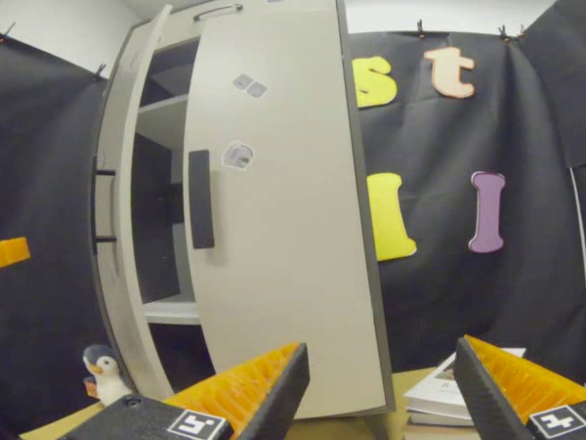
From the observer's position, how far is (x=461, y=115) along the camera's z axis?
31.63 inches

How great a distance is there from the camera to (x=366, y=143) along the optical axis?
892 mm

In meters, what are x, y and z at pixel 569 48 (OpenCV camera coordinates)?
(0.760, -0.604, 0.504)

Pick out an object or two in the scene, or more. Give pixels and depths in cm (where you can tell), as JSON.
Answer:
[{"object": "toy penguin", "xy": [104, 373]}, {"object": "shelf", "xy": [172, 311], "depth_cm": 54.1}]

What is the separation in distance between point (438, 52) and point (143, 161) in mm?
979

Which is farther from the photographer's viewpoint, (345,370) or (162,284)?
(162,284)

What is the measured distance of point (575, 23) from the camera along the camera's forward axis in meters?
0.435

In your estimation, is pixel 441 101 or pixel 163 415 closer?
pixel 163 415

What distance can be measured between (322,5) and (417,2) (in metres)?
0.811

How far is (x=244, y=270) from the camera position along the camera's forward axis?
0.412 m

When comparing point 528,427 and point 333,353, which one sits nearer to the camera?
point 528,427

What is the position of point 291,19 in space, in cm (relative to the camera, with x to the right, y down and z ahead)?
(-3.1, -40.6, 45.6)

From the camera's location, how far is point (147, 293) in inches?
24.79

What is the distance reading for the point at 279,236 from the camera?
417 millimetres

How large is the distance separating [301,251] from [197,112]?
11.00 inches

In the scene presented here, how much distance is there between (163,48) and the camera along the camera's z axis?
0.501 m

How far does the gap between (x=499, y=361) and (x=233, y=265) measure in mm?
356

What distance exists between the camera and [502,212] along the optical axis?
75.9cm
